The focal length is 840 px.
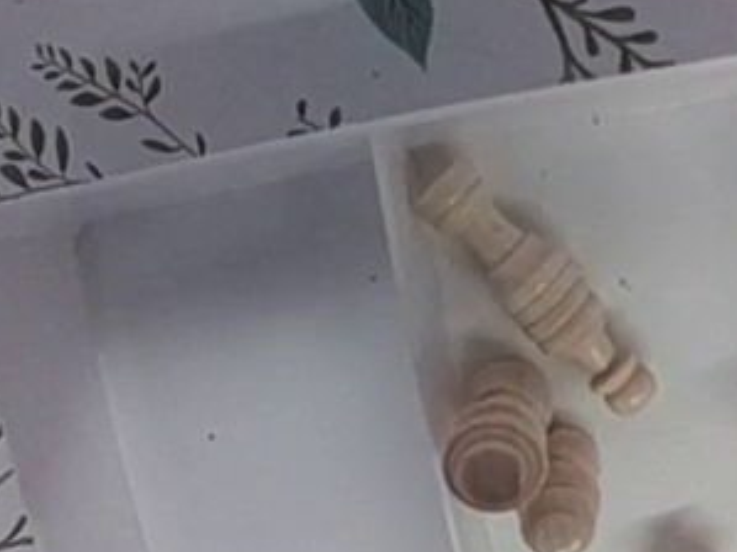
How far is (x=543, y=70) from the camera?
0.524 ft

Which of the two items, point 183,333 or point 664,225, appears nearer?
point 664,225

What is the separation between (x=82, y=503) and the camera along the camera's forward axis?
6.57 inches

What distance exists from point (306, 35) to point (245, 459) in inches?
3.57

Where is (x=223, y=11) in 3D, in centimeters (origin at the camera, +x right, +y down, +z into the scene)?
(-3.2, -5.6, 17.3)

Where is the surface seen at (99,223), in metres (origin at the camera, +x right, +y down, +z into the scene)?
(-0.060, -0.011, 0.181)

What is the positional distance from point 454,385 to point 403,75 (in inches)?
2.49

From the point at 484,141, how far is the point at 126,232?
0.261 ft

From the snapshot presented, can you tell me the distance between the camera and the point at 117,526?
0.178 m

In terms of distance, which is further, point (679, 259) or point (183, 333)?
point (183, 333)

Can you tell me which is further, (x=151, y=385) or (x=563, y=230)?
(x=151, y=385)

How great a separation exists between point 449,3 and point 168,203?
0.236 feet

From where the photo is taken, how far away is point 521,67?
0.161 m

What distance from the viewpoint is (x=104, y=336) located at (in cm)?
18.3

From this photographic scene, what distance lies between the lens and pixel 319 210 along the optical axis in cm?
17.0

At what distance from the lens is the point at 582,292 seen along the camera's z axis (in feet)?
0.506

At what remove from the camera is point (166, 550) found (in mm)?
186

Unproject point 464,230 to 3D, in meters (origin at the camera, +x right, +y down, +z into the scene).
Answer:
(0.018, -0.008, 0.154)

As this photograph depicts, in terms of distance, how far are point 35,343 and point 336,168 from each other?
71mm

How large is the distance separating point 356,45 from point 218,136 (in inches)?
1.37

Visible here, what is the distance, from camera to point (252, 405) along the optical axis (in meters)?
0.178
